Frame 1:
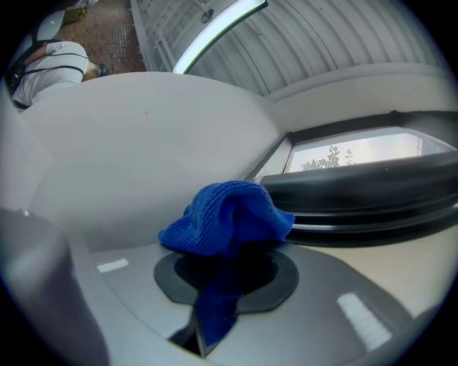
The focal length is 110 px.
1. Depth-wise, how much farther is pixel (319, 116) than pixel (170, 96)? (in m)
0.454
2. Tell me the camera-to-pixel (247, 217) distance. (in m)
0.080
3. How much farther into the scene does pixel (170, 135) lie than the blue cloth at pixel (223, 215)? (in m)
0.079
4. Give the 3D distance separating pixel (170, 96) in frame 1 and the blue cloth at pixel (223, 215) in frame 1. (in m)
0.218
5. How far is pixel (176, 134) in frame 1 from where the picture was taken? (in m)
0.158
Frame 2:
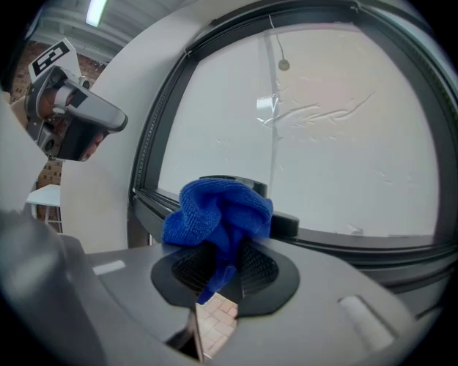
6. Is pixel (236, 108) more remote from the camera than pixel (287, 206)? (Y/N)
Y
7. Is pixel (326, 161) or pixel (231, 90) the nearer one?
pixel (326, 161)
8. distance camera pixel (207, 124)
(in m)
0.278
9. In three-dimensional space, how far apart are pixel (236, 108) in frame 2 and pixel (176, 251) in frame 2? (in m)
0.287
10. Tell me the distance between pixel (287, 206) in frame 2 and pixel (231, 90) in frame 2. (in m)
0.319
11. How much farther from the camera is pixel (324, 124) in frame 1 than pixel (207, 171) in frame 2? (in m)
0.357
